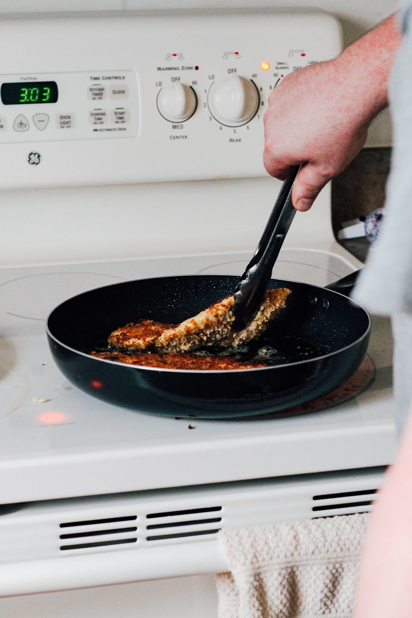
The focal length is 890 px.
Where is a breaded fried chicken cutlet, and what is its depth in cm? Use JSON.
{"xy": [198, 328], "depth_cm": 89.5}
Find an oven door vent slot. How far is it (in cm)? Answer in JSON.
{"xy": [99, 533], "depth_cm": 77.9}
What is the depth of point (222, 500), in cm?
75.8
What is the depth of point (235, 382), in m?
0.74
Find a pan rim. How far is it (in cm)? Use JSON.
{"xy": [206, 372], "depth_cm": 73.4}
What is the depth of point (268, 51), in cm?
119.6
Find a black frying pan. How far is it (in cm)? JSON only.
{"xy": [207, 389], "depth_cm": 74.1}
